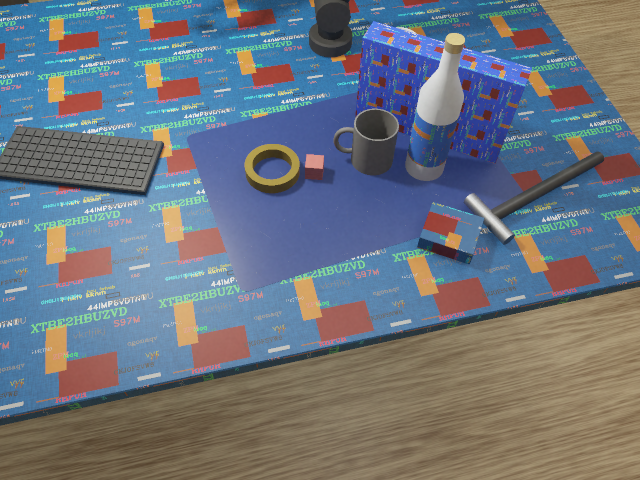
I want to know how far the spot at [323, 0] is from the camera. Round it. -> ~128 centimeters
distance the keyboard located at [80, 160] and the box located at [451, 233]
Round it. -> ~72 centimeters
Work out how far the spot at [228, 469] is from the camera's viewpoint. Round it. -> ~146 centimeters
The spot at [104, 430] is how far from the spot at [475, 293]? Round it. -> ~100 centimeters
